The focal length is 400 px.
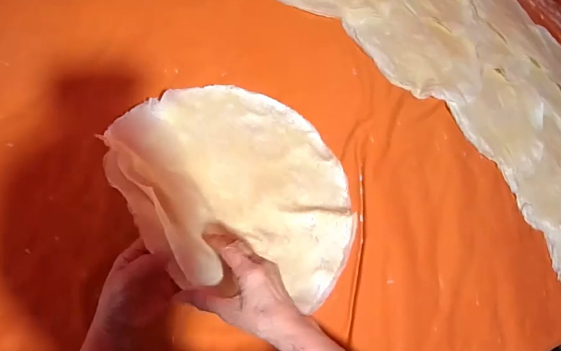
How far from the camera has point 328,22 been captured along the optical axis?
2.452ft

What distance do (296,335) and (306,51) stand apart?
50.3 cm

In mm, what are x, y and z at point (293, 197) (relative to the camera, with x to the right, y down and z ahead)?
(19, 32, 575)

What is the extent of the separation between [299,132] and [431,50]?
1.424 feet

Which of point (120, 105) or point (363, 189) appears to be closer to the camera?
point (120, 105)

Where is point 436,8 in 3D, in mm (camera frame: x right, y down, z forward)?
(437, -417, 926)

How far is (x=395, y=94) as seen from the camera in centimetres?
72.5

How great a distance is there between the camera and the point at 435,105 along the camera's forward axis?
2.458ft

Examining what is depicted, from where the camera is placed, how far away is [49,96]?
0.523m

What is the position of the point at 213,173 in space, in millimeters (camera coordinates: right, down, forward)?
(-94, -3, 550)

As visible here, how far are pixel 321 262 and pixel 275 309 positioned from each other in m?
0.184

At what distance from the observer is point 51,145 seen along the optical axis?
0.496 metres

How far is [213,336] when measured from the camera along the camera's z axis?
458 mm

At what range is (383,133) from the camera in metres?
0.673

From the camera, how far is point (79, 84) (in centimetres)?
54.8

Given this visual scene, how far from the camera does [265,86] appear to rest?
2.100 feet

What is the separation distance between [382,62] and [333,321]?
0.494 meters

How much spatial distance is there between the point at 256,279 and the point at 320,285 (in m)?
0.186

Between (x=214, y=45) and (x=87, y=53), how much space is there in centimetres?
21.8
